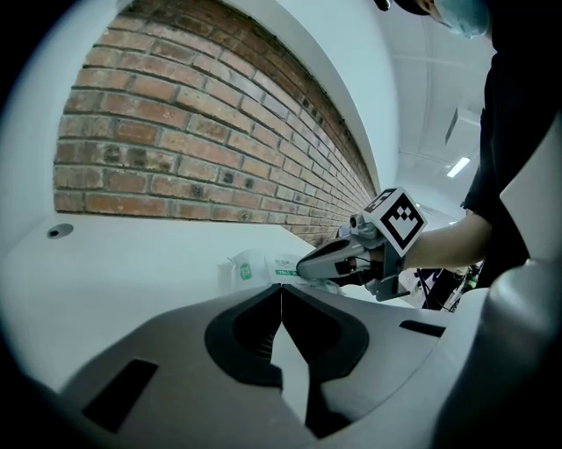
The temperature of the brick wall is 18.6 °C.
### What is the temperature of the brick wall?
The brick wall is at 18.6 °C.

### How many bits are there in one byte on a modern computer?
Eight bits

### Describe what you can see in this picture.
A fisheye view shows your black gripper fingers in front of a white surface, with a small white and green package, another gripper device by a person's arm, and a brick wall behind.

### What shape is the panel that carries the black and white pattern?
The panel with the black and white pattern is square.

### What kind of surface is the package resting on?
A smooth white tabletop

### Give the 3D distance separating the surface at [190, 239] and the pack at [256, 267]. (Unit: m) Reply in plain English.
I'd say 0.204 metres.

